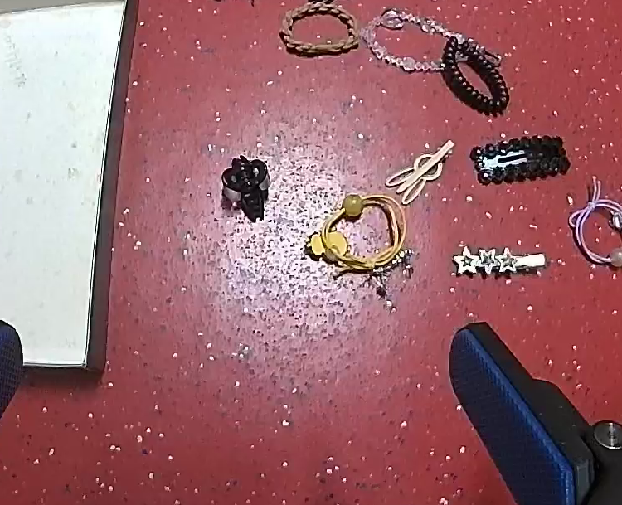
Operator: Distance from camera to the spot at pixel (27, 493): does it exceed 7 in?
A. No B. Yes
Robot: B. Yes
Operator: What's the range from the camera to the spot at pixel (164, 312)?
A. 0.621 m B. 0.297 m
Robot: B. 0.297 m
